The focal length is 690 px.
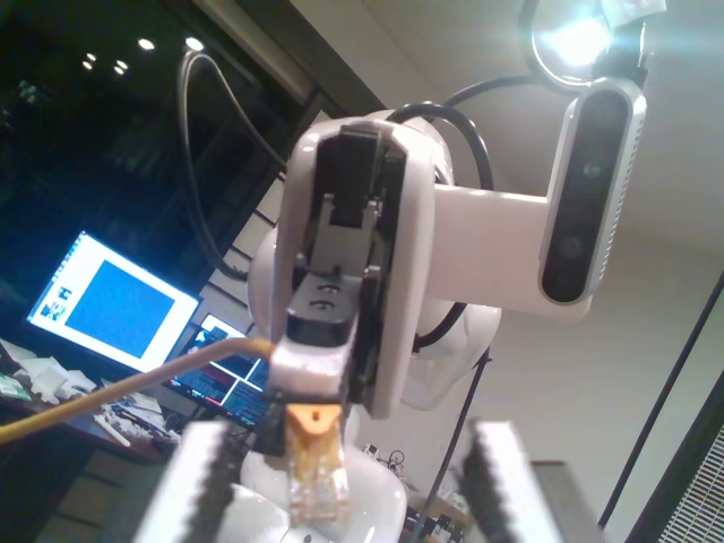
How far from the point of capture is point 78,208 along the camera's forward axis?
8.945 ft

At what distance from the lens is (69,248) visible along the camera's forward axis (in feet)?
6.567

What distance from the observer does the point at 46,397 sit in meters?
1.672

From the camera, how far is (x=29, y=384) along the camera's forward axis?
5.533 ft

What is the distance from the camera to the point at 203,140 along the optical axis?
3.010 m

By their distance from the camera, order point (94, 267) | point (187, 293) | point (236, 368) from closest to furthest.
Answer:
point (94, 267), point (187, 293), point (236, 368)

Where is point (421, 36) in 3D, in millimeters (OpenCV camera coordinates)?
(223, -923, 2669)

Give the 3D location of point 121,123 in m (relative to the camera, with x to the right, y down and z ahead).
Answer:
(-0.976, -0.616, 2.804)

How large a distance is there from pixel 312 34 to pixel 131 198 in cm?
98.5

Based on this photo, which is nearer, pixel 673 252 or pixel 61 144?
pixel 61 144

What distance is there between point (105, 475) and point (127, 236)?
38.97 inches

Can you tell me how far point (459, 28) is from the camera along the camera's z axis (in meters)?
2.523

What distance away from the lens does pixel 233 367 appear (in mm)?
2522

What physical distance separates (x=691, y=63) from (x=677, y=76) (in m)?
0.073

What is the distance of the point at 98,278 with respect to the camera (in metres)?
2.066

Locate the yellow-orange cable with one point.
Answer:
(120, 389)

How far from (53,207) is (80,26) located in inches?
27.73
